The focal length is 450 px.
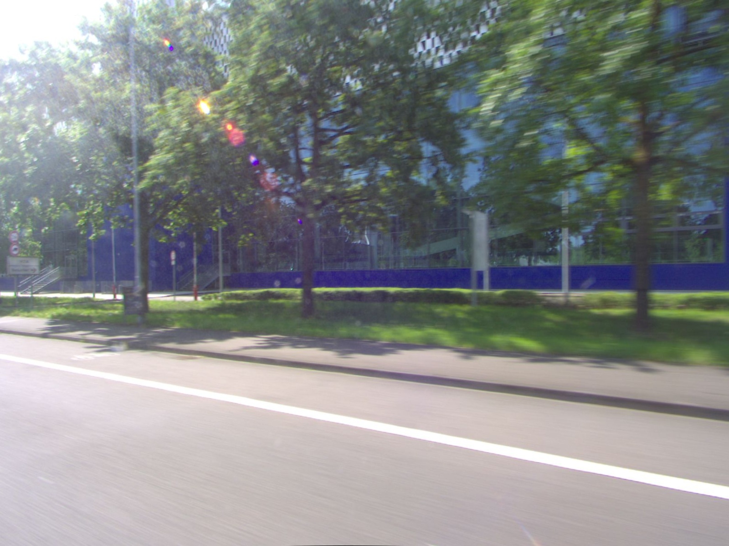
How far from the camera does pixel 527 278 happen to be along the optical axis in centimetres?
3239

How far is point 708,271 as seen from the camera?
89.7 feet

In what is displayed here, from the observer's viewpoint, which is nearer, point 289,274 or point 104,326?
point 104,326

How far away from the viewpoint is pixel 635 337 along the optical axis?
10.8 m

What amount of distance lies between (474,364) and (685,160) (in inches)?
314

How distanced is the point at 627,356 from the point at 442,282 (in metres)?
27.8

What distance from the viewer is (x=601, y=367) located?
725 centimetres

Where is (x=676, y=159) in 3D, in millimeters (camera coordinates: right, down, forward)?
(7005, -2453, 10461)

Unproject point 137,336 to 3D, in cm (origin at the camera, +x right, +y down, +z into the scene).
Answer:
(-619, 166, 1191)

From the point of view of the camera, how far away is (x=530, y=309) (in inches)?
691

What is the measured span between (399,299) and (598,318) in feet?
28.9

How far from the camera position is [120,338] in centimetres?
1157

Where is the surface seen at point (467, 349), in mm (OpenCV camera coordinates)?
(2036, 1466, 8951)

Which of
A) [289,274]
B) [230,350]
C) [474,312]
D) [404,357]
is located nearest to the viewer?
[404,357]

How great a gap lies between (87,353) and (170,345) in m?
1.75

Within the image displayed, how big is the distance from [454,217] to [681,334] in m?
39.9

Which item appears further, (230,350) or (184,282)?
(184,282)

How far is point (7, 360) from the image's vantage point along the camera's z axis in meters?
8.81

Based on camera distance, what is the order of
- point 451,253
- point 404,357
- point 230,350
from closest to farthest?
point 404,357, point 230,350, point 451,253

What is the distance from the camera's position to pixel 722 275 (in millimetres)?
27033

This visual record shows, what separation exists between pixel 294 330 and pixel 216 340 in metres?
1.98

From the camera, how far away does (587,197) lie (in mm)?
15422

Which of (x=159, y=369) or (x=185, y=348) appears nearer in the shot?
(x=159, y=369)
